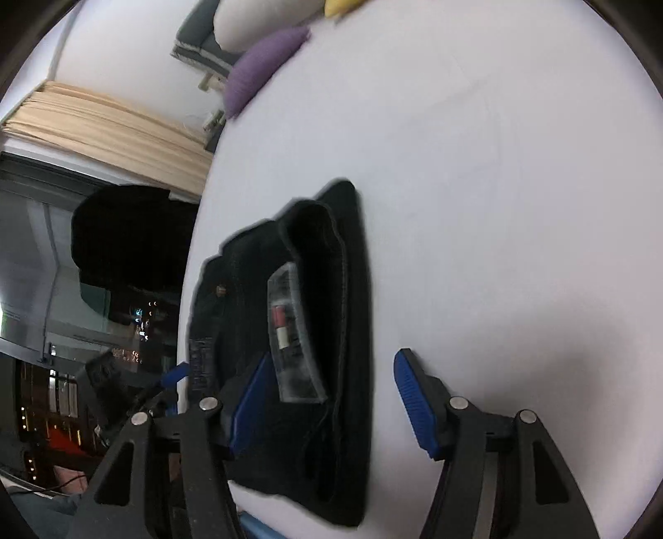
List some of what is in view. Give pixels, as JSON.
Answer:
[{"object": "white pillow", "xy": [257, 20]}, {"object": "purple pillow", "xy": [265, 66]}]

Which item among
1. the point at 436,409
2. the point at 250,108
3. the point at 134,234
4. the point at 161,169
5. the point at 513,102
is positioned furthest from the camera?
the point at 161,169

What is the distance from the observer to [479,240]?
0.13 m

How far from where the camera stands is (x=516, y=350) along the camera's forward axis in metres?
0.10

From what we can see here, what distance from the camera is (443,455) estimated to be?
70 millimetres

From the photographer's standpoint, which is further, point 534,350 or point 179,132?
point 179,132

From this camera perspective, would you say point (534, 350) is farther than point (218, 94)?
No

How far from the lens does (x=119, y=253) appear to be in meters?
0.88

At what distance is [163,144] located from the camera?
4.586 feet

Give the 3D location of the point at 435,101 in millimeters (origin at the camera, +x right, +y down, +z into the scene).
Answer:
(93, -167, 172)

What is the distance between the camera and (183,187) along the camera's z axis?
148.3cm

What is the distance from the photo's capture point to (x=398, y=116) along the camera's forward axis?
0.20 meters

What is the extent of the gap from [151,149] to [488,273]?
2107 millimetres

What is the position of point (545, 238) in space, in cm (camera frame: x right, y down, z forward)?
(11.7, -2.6, 10.3)

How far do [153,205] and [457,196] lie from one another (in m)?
1.38

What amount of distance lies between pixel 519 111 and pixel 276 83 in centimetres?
71.4

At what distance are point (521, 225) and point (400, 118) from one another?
15.5 cm

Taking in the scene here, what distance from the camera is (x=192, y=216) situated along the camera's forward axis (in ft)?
3.79
